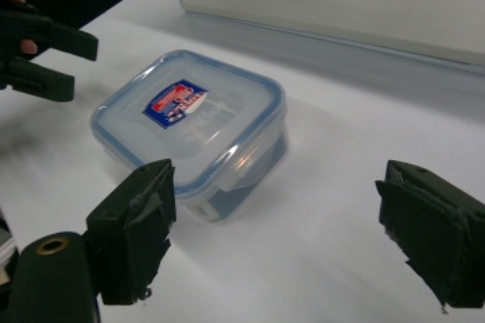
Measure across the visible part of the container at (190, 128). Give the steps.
Real span ~ 12.3 cm
Opposite edges: (136, 76), (270, 174)
Span in pixels = sqrt((270 - 136)**2 + (174 - 76)**2) = 166 px
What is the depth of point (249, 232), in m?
0.178
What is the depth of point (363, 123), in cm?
20.1
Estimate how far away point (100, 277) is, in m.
0.067
